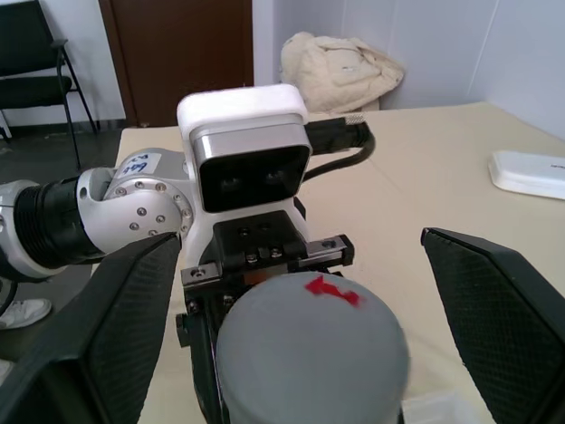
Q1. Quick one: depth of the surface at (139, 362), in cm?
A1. 7.1 centimeters, roughly.

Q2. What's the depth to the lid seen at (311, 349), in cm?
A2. 7.8 centimeters.

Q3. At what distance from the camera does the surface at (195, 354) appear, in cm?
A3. It's 12.8 centimeters away.

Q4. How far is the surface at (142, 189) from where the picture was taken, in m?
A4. About 0.212 meters.

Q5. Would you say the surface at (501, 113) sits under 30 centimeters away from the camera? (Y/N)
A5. N

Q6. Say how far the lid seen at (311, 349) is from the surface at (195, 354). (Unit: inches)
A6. Close to 2.6 inches.

